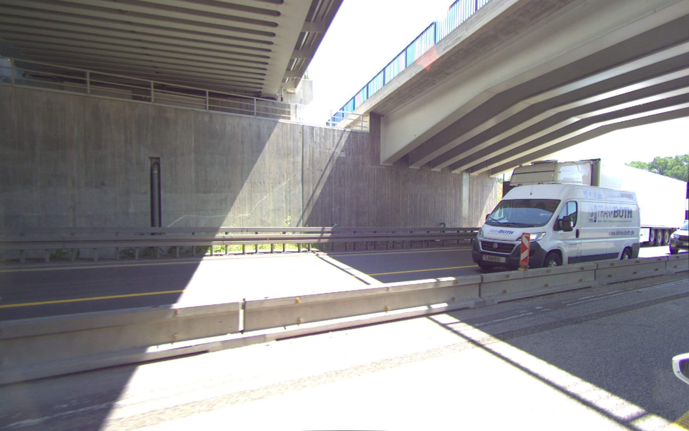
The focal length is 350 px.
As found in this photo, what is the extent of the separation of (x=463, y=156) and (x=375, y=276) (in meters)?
17.3

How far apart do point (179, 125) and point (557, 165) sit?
1610cm

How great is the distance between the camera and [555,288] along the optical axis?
24.0ft

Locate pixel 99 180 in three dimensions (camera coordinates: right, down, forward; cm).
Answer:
(-968, -140, 1383)

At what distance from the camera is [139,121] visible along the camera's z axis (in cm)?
1452

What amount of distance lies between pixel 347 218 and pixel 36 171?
13.5m

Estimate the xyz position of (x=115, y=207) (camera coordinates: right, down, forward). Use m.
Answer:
(-9.30, -0.40, 14.21)

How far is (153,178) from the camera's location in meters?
14.9

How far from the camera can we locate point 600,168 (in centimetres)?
1593

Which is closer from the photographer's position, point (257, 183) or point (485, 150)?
point (257, 183)

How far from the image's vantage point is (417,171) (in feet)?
74.1

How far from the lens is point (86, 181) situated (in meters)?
13.7

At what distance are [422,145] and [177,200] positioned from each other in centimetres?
1348

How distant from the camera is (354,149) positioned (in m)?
20.0

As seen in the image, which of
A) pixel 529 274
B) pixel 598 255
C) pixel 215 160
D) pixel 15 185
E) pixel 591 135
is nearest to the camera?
pixel 529 274

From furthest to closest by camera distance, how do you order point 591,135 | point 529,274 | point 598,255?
point 591,135 > point 598,255 > point 529,274

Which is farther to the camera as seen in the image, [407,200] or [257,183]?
[407,200]

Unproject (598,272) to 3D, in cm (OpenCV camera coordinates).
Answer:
(597, 124, 840)

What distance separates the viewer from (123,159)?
46.8 ft

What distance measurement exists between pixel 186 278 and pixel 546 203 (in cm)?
980

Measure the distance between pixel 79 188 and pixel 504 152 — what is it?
72.3 feet

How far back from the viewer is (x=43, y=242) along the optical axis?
8839 millimetres
